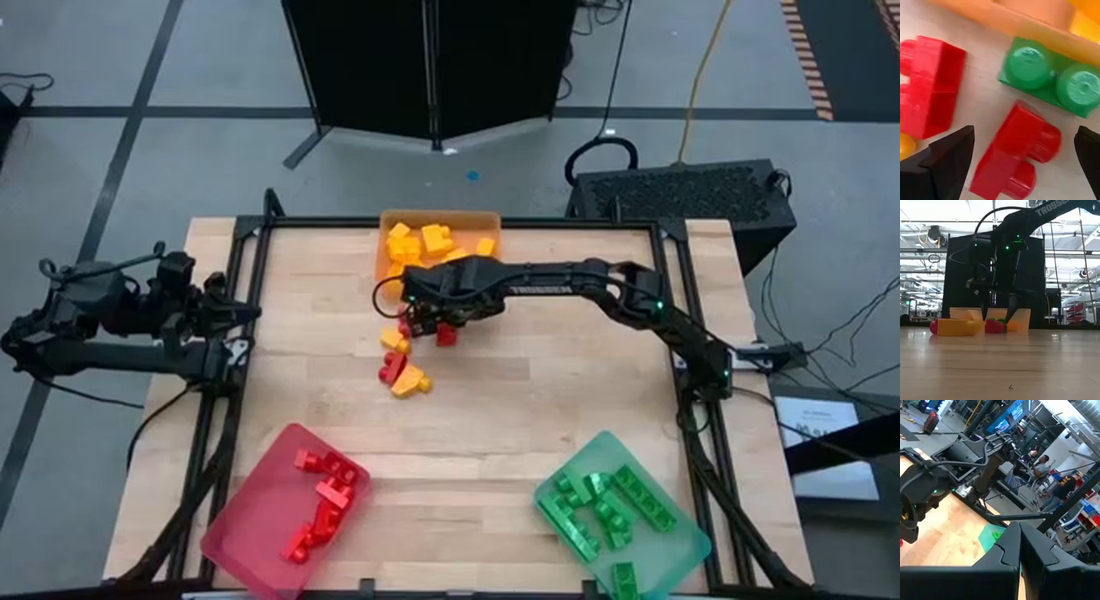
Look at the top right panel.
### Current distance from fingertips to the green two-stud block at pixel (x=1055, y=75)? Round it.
4 cm from the fingertips.

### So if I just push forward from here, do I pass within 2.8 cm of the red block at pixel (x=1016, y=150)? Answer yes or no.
yes

